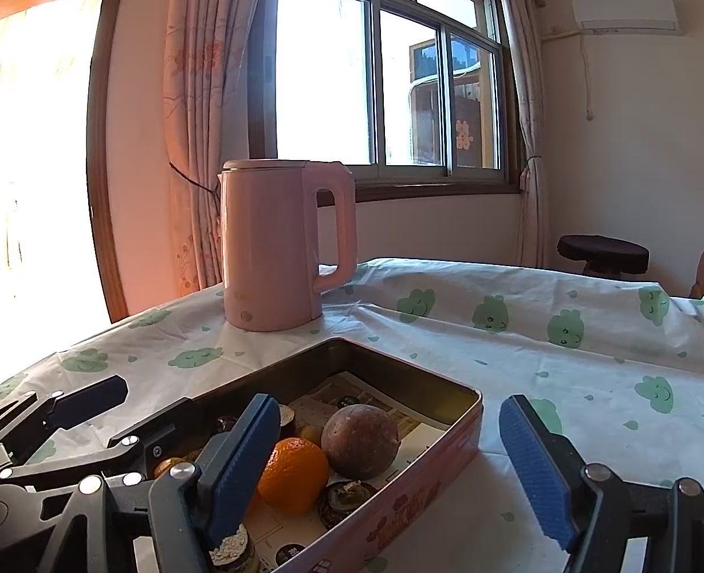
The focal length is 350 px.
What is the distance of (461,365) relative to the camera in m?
0.313

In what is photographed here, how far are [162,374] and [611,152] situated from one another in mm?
2616

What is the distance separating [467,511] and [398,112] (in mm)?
1714

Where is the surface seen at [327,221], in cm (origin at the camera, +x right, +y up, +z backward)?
(-9.6, 24.7, -132.8)

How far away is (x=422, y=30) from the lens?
153.2cm

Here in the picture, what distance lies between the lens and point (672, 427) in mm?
178

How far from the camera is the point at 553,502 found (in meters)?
0.063

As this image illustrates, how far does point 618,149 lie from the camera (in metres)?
1.728

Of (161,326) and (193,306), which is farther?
(193,306)

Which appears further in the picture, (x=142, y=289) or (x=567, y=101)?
(x=567, y=101)

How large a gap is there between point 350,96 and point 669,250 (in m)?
2.146

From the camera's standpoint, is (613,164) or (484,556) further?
(613,164)

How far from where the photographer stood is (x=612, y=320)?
12.40 inches

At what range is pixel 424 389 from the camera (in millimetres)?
249

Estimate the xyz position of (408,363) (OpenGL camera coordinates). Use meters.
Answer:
(0.041, -0.057, -0.255)

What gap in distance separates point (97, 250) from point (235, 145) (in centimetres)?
54.3

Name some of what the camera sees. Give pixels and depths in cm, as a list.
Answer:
- brownish round fruit [360, 441]: 18.7 cm
- pink tin [384, 525]: 14.5 cm
- tall pink kettle [280, 249]: 42.6 cm

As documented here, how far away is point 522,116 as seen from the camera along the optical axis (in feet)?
6.265
